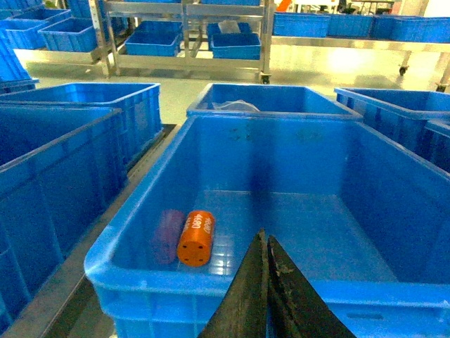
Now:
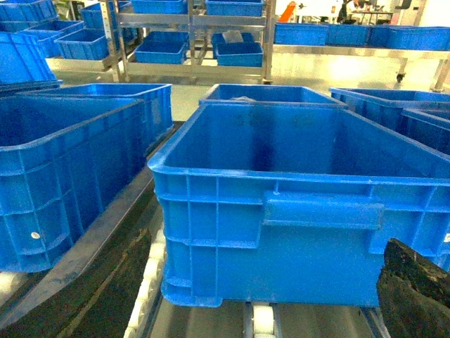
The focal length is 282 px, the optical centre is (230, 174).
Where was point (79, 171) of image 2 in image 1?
[20, 221]
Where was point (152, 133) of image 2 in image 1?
[136, 142]
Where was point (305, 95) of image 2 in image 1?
[308, 98]
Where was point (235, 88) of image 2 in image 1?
[231, 88]
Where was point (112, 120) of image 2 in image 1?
[75, 142]
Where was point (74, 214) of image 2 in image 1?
[14, 280]
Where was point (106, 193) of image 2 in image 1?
[68, 234]
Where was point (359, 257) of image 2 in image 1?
out of view
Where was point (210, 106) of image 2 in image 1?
[199, 119]
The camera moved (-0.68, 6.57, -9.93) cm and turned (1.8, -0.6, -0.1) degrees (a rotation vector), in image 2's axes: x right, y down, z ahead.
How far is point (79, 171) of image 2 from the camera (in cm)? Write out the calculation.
Same point in image 1: (20, 221)
Lens distortion: small
Corrected for the turn = (20, 221) rotated by (-1.8, 0.6, 0.1) degrees = (23, 229)
Parallax in y = 229 - 171 = 58 px
Pixels from centre = 229 - 174 = 55 px
Depth = (focal length * move down - pixels from centre * move ahead) / parallax = (282 * 6.57 - 55 * (-9.93)) / 58 = (1852.74 - (-546.15)) / 58 = 2398.89 / 58 = 41.4 cm
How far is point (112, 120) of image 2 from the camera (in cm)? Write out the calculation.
Same point in image 1: (75, 142)
Lens distortion: small
Corrected for the turn = (75, 142) rotated by (-1.8, 0.6, 0.1) degrees = (79, 151)
Parallax in x = 79 - 112 = -33 px
Pixels from centre = 79 - 230 = -151 px
Depth = (focal length * move right - pixels from centre * move ahead) / parallax = (282 * (-0.68) - (-151) * (-9.93)) / (-33) = (-191.76 - 1499.43) / (-33) = -1691.19 / (-33) = 51.2 cm
